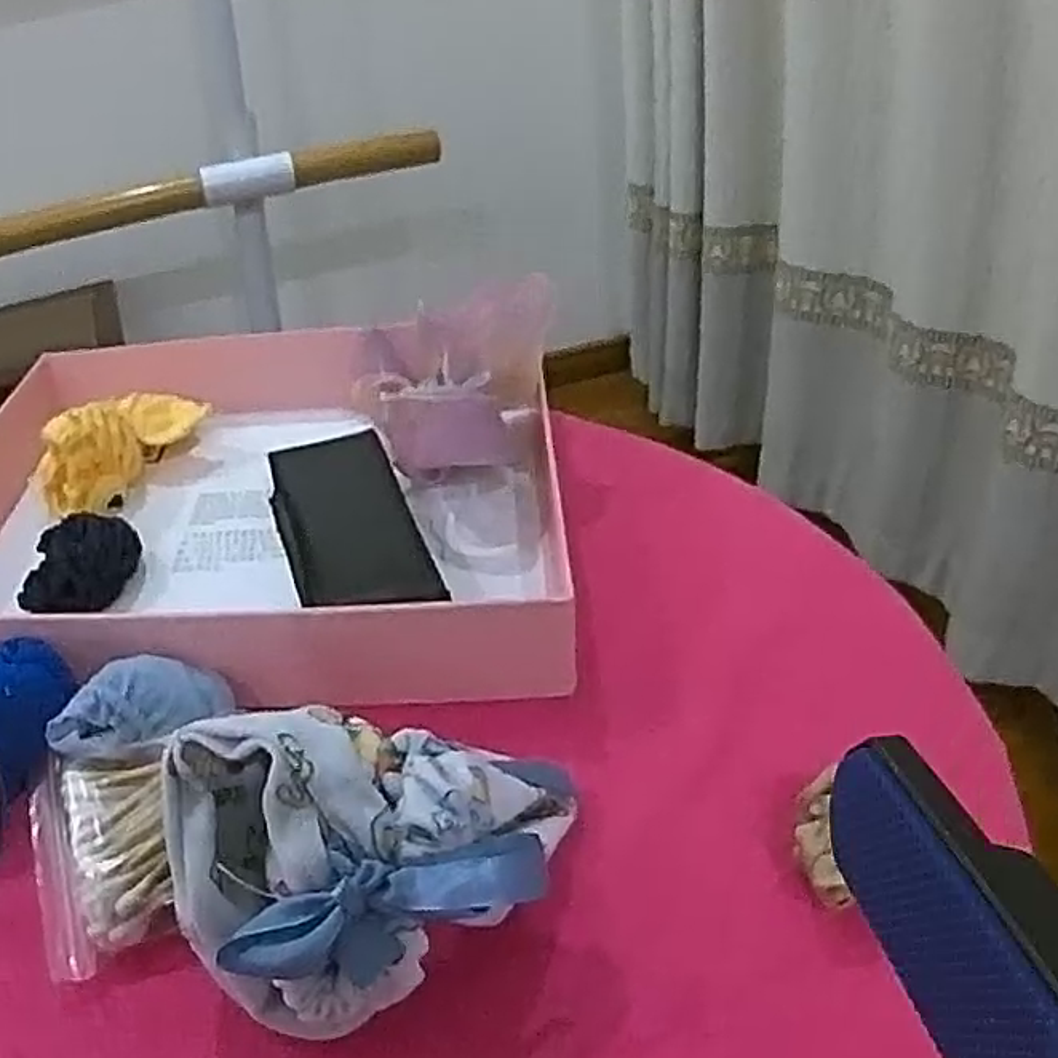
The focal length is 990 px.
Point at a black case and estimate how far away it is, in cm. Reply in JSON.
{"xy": [352, 529], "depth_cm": 40.2}
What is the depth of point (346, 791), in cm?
23.7
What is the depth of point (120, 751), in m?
0.31
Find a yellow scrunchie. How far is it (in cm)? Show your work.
Pixel: (104, 449)
Edge pixels: (34, 473), (202, 427)
Apparent size = √((202 − 34)² + (473 − 427)²) = 174 px
Real size ≈ 9.1 cm
Depth = focal length × real size / apparent size = 990 × 9.1 / 174 = 51.8 cm
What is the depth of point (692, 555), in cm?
41.7
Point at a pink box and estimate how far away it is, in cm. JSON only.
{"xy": [216, 660], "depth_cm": 34.7}
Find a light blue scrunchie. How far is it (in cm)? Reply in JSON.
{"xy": [136, 705], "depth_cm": 31.3}
